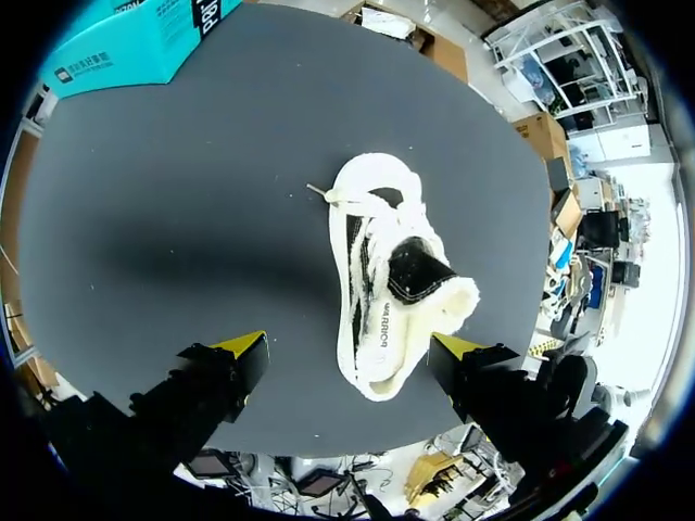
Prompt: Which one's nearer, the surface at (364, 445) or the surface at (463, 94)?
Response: surface at (364, 445)

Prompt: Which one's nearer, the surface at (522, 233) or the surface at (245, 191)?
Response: surface at (245, 191)

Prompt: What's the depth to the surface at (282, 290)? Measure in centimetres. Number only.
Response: 22.3

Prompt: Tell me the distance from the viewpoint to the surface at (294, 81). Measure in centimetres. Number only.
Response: 21.4

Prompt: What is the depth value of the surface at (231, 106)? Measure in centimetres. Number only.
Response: 19.2

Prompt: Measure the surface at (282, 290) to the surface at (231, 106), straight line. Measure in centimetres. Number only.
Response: 21.4

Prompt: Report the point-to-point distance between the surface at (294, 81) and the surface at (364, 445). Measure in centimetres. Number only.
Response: 52.1

